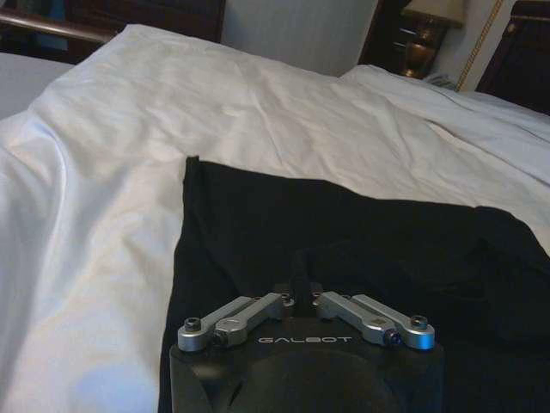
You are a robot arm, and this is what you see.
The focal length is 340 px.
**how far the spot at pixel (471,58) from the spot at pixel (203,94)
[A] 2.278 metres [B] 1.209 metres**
[A] 2.278 metres

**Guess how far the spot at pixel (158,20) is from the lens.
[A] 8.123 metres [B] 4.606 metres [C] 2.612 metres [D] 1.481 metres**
[C] 2.612 metres

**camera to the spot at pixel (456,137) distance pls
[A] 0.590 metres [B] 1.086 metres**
[B] 1.086 metres

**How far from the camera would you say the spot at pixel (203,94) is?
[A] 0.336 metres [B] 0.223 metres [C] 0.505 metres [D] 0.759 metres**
[D] 0.759 metres

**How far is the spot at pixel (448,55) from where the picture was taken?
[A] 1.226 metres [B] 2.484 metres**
[B] 2.484 metres

